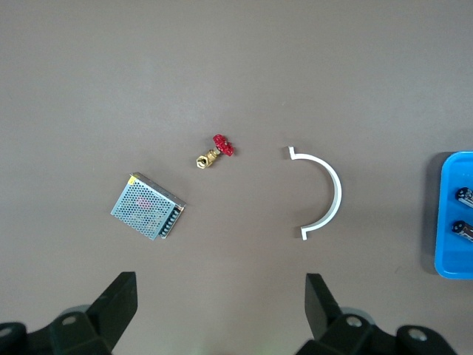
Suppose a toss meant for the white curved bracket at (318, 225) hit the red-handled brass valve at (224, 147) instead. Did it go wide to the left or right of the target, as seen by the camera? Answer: Left.
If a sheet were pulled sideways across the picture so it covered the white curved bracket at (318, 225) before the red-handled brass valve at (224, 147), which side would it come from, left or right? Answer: Right.
